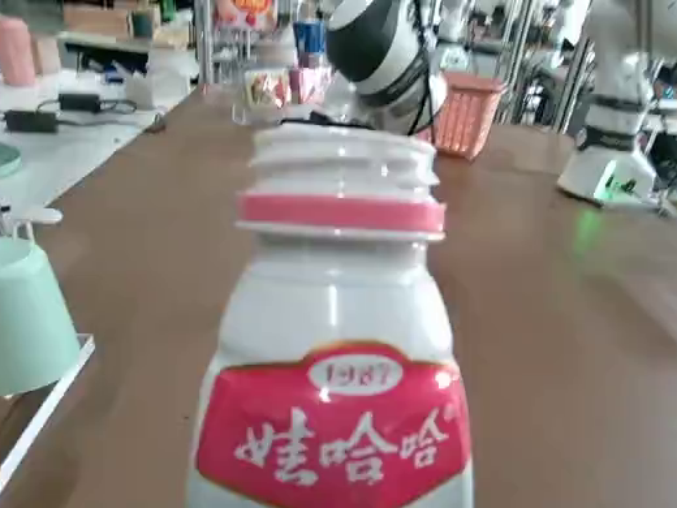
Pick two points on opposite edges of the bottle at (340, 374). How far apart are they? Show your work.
Real span ≈ 4.5 cm
Endpoints: (206, 374), (460, 374)
Span in the image = 460 - 206 = 254 px
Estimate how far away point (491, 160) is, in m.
1.28
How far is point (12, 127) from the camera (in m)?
1.02
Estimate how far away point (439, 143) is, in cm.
126.5
